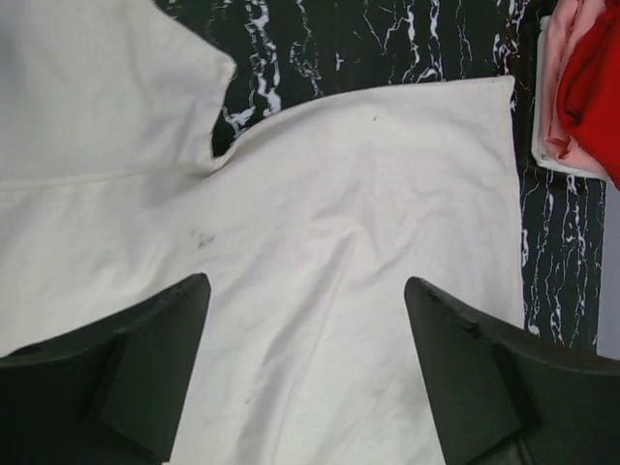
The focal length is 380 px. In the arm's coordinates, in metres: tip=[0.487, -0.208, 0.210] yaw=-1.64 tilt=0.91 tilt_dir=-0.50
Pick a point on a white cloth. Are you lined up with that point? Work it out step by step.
White cloth: at (356, 193)
Going straight down, the gripper lands at: (202, 243)
Offset right in the picture ~ 0.152 m
Offset up in the picture ~ 0.047 m
Picture right, in the arm's axes = (cos(yaw), sin(yaw)) = (cos(-1.64), sin(-1.64)) = (-0.069, -0.998)
Picture up, in the arm's axes = (-sin(yaw), cos(yaw)) = (0.998, -0.069)
Move = offset right * picture right + offset up * picture up = 0.152 * (-0.069, -0.998) + 0.047 * (0.998, -0.069) = (0.036, -0.155) m
New position = tip + move = (0.487, -0.208) + (0.036, -0.155) = (0.523, -0.363) m
Distance to move = sqrt(0.036**2 + (-0.155)**2) = 0.159 m
Lined up (within 0.02 m)? 0.159 >= 0.02, so no
